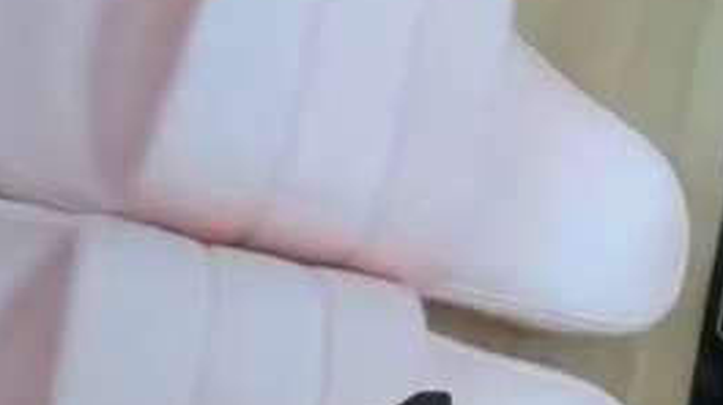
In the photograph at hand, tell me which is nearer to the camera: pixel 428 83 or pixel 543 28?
pixel 428 83

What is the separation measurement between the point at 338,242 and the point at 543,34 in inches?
6.35

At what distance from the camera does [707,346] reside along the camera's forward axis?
372 millimetres

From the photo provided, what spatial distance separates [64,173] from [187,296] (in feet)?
0.124

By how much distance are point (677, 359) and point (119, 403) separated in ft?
0.871

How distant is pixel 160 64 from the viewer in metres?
0.193

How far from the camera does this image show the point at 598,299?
28.2 cm

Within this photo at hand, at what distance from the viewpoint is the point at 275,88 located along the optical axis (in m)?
0.195

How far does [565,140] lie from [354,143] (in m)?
0.108

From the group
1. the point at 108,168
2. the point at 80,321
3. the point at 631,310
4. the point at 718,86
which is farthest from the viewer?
the point at 718,86

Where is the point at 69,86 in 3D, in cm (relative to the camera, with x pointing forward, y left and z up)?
(19.9, 5.7, 2.3)

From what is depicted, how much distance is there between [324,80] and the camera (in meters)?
0.200

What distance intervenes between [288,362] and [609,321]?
0.465 ft

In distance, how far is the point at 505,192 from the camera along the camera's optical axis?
26.8cm

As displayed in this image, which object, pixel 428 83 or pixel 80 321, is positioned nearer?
pixel 80 321

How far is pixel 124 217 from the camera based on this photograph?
0.641 ft

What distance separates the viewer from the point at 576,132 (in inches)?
11.30

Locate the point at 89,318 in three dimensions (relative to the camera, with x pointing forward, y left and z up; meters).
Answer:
(0.170, 0.047, -0.021)

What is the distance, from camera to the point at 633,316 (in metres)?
0.291

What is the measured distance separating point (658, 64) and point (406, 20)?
20.0 centimetres

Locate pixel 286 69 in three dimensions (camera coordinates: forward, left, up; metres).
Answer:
(0.197, 0.014, 0.027)

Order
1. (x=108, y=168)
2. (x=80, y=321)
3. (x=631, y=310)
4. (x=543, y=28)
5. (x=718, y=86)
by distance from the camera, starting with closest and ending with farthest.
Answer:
(x=80, y=321)
(x=108, y=168)
(x=631, y=310)
(x=543, y=28)
(x=718, y=86)

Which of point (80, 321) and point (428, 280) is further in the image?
point (428, 280)
